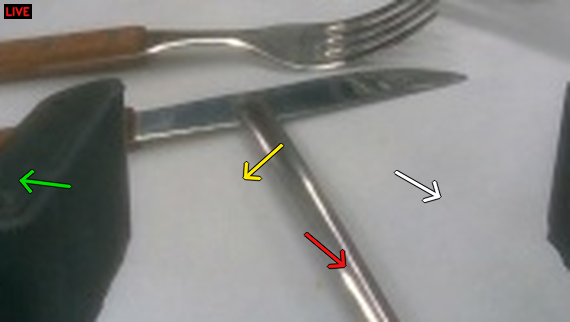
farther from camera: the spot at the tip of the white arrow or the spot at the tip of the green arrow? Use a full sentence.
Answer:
Of the pair the spot at the tip of the white arrow and the spot at the tip of the green arrow, the one farther out is the spot at the tip of the white arrow.
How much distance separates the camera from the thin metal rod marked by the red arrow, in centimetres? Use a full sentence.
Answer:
Relative to the camera, the thin metal rod marked by the red arrow sits at a depth of 19.2 centimeters.
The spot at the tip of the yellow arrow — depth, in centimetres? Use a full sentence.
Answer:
The spot at the tip of the yellow arrow sits 21.6 centimeters from the camera.
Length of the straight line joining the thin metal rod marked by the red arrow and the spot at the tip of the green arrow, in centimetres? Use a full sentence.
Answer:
The thin metal rod marked by the red arrow and the spot at the tip of the green arrow are 13.0 centimeters apart.
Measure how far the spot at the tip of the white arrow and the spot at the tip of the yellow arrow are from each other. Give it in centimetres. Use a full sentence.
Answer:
The segment joining the spot at the tip of the white arrow and the spot at the tip of the yellow arrow has a length of 5.7 centimeters.
